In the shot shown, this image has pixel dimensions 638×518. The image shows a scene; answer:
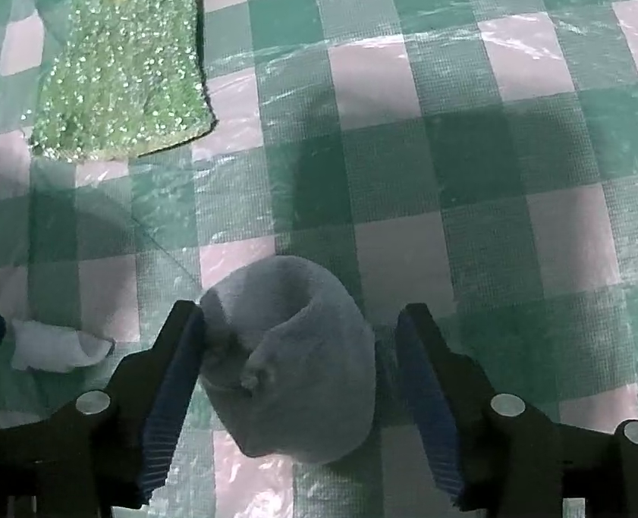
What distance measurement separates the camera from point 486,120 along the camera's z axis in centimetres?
15.3

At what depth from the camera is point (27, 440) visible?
0.070 m

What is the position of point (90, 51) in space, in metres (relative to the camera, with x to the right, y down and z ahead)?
(-0.101, -0.089, 0.174)

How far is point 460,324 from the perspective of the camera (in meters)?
0.148

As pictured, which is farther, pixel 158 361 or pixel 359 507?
pixel 359 507

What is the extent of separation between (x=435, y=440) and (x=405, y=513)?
2.75 inches

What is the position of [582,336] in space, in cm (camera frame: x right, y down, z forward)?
(8.7, 2.8, 13.7)

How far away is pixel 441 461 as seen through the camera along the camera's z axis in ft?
0.265

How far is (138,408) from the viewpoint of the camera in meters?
0.079

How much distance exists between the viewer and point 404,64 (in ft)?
0.527

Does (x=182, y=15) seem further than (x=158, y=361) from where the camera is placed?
Yes

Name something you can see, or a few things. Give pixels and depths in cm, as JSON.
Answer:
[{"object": "grey sock", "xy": [290, 367], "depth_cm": 11.4}]

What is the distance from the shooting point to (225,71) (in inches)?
6.94

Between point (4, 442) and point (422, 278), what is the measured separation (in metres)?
0.129

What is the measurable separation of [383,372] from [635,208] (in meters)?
0.104

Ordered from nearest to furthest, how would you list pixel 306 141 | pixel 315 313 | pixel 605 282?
pixel 315 313 < pixel 605 282 < pixel 306 141

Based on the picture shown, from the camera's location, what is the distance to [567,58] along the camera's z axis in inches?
5.71

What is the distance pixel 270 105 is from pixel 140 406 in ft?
0.417
